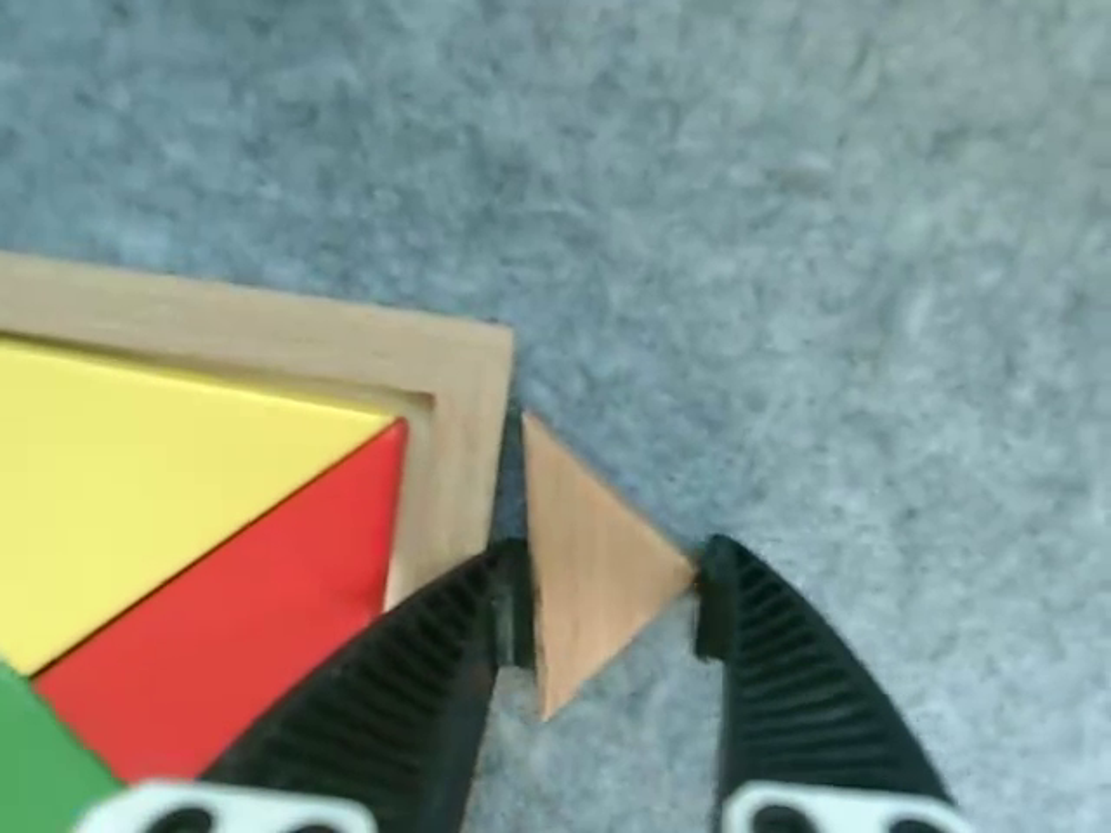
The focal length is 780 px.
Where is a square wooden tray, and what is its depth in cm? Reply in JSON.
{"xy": [457, 372], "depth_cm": 10.7}
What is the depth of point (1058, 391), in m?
0.115
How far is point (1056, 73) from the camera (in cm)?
10.6
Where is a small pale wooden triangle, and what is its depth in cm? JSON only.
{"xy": [591, 519], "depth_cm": 11.5}
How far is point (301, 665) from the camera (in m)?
0.117
